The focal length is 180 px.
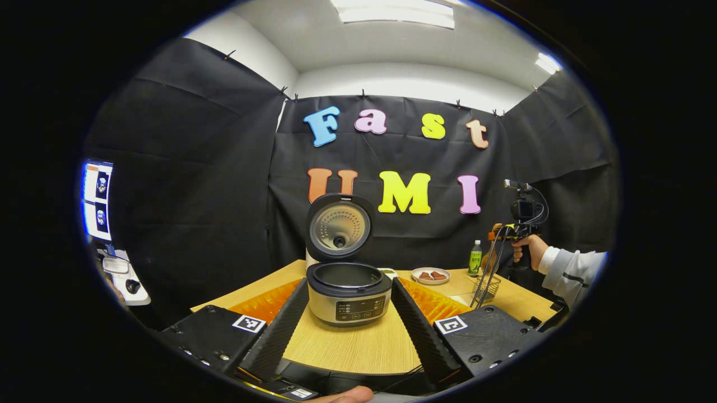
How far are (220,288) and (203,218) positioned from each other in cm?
50.2

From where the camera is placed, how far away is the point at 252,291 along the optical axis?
461mm

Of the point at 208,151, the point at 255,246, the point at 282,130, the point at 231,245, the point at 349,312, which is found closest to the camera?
the point at 349,312

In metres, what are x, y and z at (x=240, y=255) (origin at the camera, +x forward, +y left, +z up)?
(0.906, 0.734, -0.359)

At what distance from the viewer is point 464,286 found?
60.2cm

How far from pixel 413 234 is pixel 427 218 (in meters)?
0.157

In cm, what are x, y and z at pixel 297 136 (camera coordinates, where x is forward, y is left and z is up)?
(118.3, 43.9, 57.1)

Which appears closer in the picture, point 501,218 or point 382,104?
point 501,218

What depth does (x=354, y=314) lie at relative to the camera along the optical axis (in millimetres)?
336

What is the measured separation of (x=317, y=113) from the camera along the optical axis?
1182mm

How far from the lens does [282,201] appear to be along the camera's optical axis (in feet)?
3.637

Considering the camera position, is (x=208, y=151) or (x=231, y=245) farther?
(x=231, y=245)

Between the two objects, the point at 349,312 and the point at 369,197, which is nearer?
the point at 349,312

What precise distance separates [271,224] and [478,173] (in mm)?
1513

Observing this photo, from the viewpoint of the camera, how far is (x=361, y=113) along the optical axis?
3.798ft

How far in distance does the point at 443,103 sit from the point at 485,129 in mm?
413

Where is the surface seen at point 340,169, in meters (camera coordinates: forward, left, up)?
(1.147, 0.111, 0.261)

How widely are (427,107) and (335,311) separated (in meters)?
1.478

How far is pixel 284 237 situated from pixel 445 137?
1381mm

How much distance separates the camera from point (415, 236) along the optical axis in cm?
108.3

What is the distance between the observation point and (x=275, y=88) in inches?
40.73

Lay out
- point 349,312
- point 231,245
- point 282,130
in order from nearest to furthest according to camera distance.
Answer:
point 349,312 → point 231,245 → point 282,130

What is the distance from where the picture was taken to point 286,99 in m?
1.195
